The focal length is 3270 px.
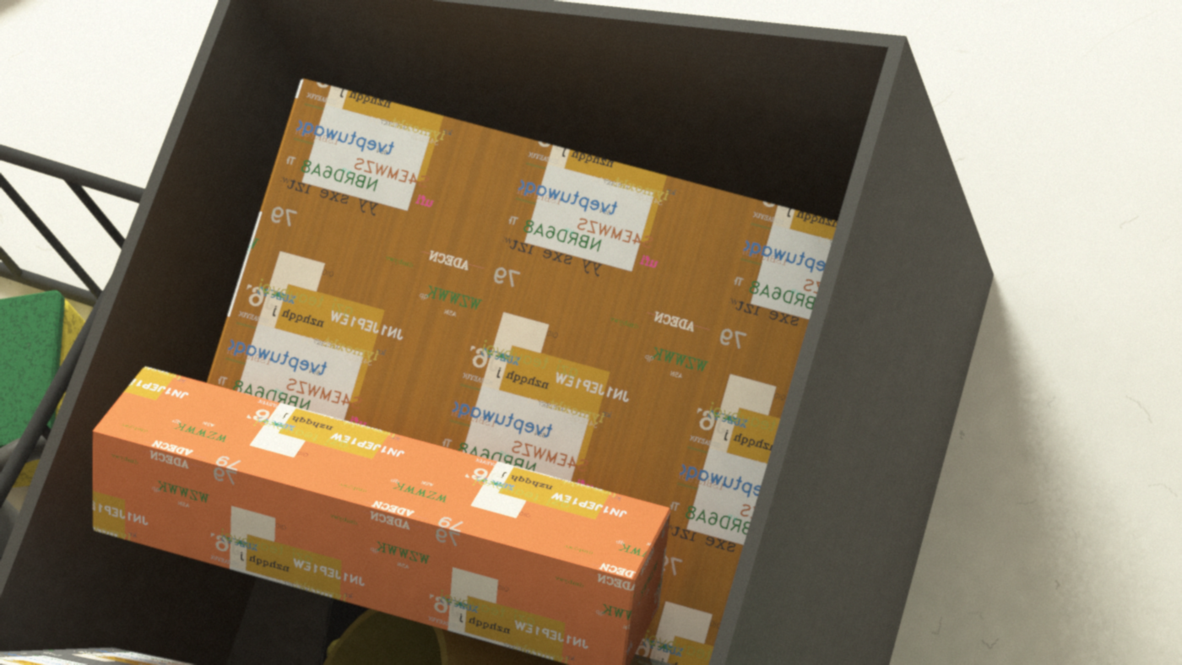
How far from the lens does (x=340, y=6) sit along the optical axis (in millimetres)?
1193

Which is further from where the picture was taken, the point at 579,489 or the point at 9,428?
the point at 9,428

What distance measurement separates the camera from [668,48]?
45.26 inches

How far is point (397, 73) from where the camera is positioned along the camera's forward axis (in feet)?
4.031

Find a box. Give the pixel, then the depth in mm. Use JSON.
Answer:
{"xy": [533, 319], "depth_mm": 1110}

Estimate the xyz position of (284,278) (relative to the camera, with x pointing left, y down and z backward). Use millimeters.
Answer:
(105, -18, -1117)

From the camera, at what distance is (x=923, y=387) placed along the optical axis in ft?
3.866

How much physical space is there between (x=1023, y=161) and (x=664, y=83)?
0.170 metres

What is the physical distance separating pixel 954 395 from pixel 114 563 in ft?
1.034

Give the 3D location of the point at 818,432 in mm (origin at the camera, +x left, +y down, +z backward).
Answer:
(-75, 33, -1072)

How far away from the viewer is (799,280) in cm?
110.8

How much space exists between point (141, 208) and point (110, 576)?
0.132 meters

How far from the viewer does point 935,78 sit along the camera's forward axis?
1296mm

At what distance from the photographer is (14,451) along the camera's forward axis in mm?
1166

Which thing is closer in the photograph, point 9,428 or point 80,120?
point 9,428

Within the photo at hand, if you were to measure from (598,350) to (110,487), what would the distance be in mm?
170

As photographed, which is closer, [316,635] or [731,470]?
[731,470]

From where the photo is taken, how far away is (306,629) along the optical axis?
125.6 cm
